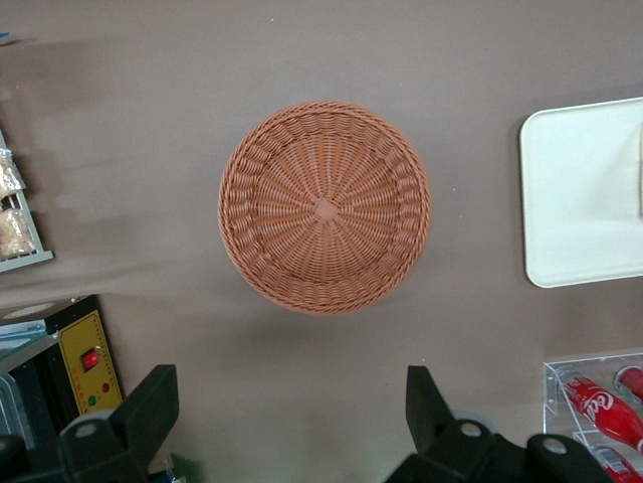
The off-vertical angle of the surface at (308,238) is 89°.
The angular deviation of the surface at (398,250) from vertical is 36°.
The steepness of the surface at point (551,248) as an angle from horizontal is 0°.
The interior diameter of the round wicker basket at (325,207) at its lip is 27 cm.
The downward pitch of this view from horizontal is 81°.
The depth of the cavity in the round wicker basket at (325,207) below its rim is 4 cm.
